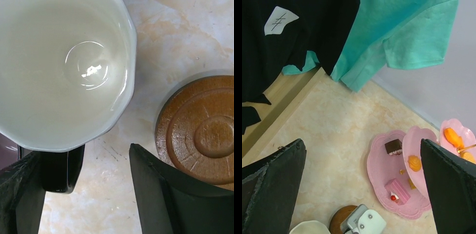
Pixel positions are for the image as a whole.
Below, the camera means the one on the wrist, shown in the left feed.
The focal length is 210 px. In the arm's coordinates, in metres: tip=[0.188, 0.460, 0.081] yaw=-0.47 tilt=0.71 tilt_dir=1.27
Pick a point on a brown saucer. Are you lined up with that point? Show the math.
Brown saucer: at (221, 132)
Going straight down, the gripper lands at: (91, 147)
Offset right in the picture ≈ 0.110 m
Offset up in the picture ≈ 0.002 m
Picture right, in the arm's axes = (cos(yaw), sin(yaw)) = (cos(-0.47), sin(-0.47)) = (0.892, -0.453)
Picture up, in the arm's axes = (-sin(yaw), cos(yaw)) = (0.453, 0.892)
Move = offset right × picture right + offset up × picture up = 0.110 × (0.892, -0.453) + 0.002 × (0.453, 0.892) = (0.099, -0.048) m
Goal = tip + move = (0.188, 0.460) + (0.099, -0.048) = (0.287, 0.412) m
Length of the move = √(0.099² + (-0.048)²) = 0.110 m
Lined up (within 0.02 m)? 0.110 ≥ 0.02, so no
